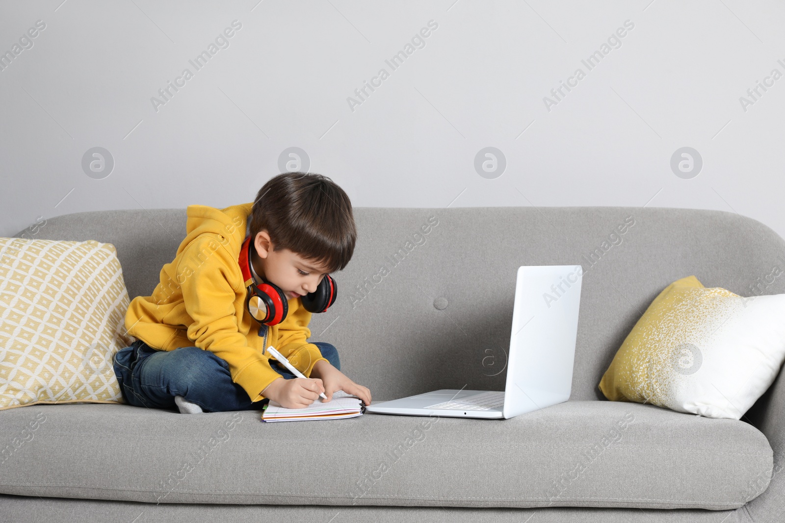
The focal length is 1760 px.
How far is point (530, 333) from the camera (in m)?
3.128
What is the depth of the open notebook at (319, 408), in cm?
306.0
